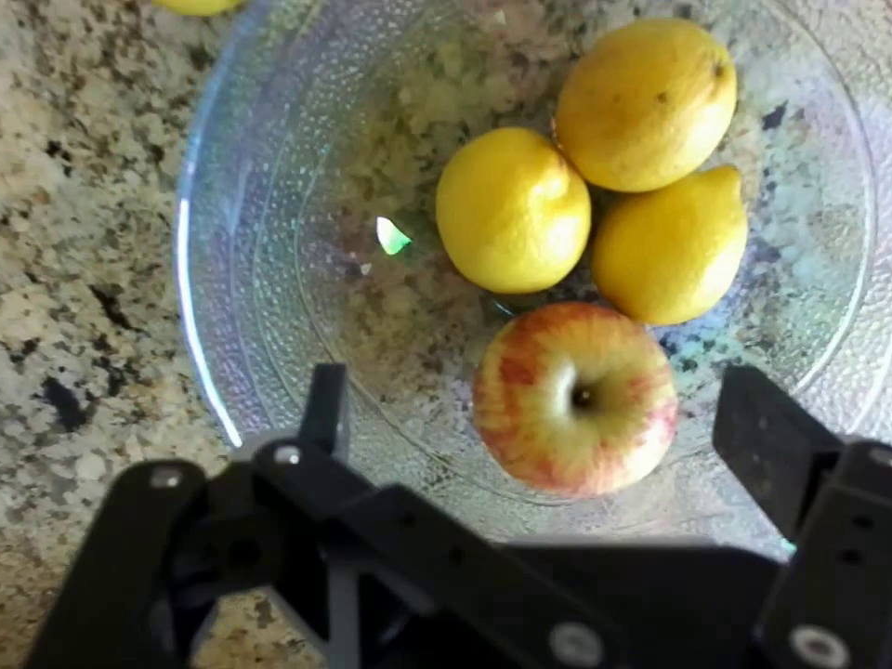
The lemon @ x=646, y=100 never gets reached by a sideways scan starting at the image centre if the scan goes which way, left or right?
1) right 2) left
2) left
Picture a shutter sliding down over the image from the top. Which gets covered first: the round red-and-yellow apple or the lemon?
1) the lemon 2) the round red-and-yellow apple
1) the lemon
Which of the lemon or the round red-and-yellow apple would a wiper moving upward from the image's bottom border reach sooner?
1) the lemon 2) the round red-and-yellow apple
2) the round red-and-yellow apple
